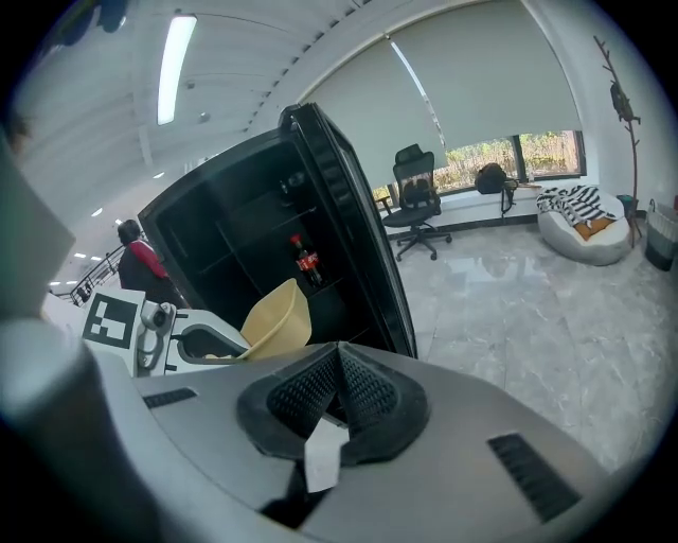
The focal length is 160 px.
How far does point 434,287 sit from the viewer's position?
1.13m

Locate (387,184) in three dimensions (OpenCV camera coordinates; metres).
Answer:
(0.597, -1.090, 1.911)

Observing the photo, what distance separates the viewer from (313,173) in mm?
275

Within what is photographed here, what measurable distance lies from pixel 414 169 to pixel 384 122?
0.69 meters

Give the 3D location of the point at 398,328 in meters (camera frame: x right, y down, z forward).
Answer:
(0.150, 0.159, 0.392)

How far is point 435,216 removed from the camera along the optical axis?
1722 millimetres

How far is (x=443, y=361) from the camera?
2.205 ft

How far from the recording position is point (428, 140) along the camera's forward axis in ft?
4.49

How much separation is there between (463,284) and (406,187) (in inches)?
50.43

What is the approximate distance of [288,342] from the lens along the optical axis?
0.18 m

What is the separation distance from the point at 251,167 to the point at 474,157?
2.26m

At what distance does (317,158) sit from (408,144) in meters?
1.94

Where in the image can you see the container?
(279, 315)

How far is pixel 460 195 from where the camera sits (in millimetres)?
1539

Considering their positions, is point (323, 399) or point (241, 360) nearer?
point (323, 399)

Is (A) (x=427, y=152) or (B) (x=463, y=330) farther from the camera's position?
(A) (x=427, y=152)

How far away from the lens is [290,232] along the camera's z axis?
0.41m

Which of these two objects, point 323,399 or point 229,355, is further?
point 229,355
